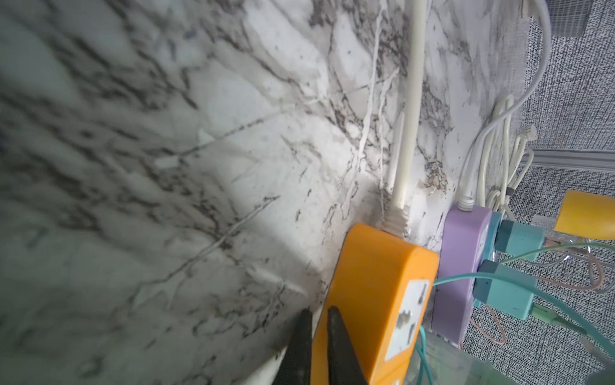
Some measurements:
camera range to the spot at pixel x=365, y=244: 9.1 centimeters
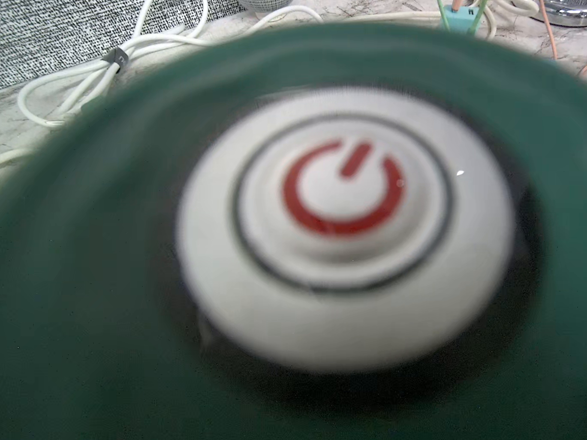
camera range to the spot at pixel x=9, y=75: 44.4 centimeters
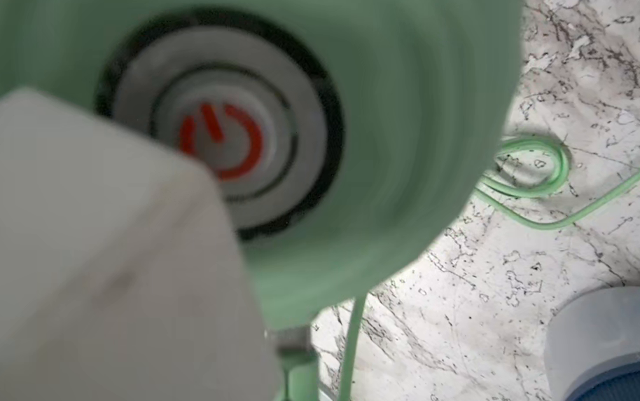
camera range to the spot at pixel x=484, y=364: 32.1 centimeters
